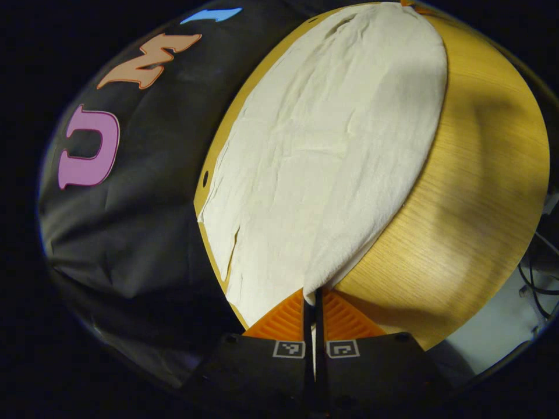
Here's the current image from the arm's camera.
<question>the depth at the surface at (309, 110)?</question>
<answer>6.4in.</answer>
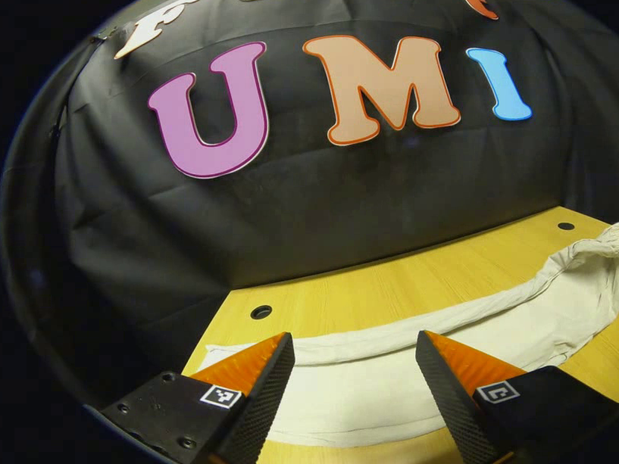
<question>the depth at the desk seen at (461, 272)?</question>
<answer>16.7in.</answer>
